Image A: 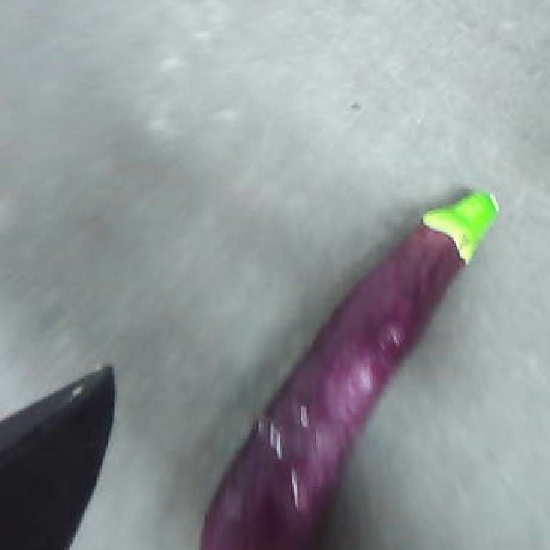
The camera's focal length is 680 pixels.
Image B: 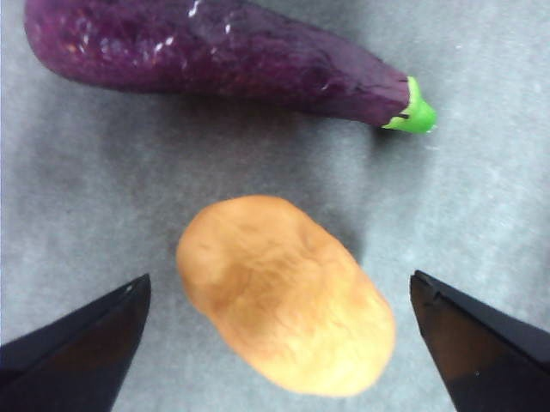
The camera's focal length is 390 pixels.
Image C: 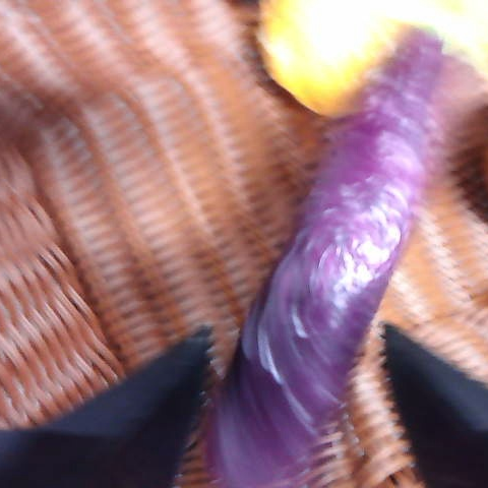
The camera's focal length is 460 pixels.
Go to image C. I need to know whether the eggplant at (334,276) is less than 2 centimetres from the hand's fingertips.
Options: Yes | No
No
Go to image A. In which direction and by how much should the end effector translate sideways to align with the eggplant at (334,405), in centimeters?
left: 0.4 centimetres
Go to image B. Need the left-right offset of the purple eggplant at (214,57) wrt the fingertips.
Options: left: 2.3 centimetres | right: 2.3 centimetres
left: 2.3 centimetres
